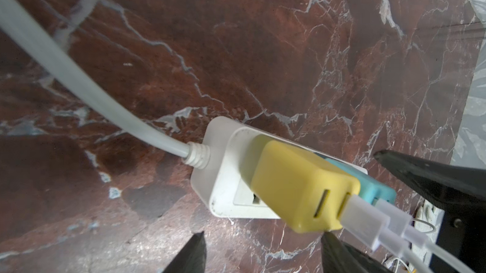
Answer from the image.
The three-part move needed to put the fingertips on the yellow charger is 0.02 metres to the right, 0.03 metres up and 0.00 metres back.
Along its own axes, the gripper should go toward the teal charger block by 0.06 metres to the right and 0.01 metres up.
The image puts the teal charger block at a depth of 0.11 metres.
